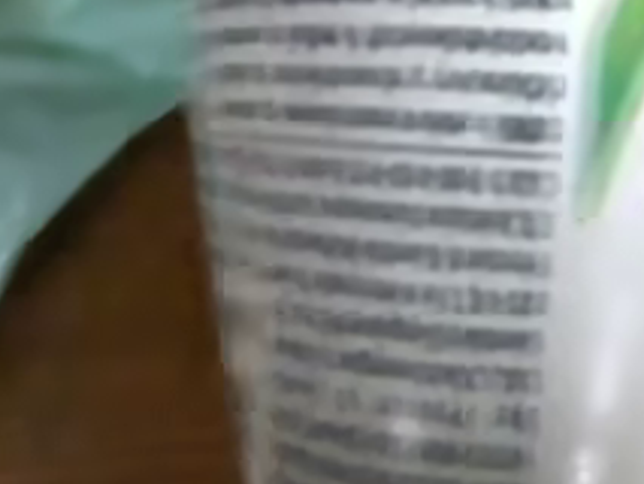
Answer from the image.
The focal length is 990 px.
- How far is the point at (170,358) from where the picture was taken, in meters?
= 0.148
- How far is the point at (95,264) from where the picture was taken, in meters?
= 0.148
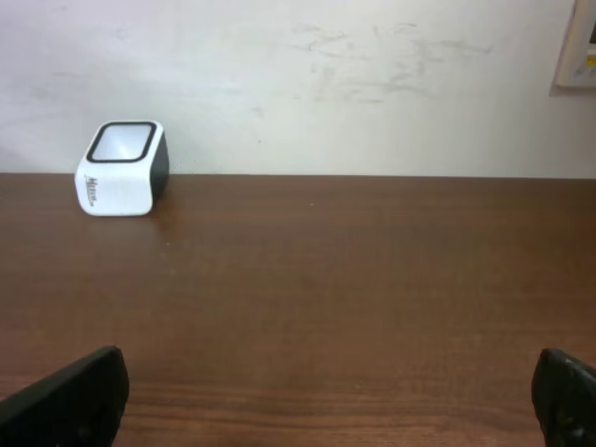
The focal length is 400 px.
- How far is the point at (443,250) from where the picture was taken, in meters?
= 0.447
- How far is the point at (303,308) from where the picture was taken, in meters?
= 0.367
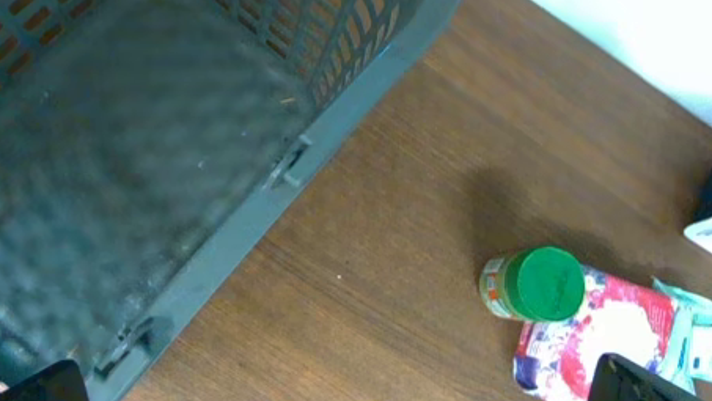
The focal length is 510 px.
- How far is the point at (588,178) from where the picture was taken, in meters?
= 0.575
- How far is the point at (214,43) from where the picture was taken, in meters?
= 0.488
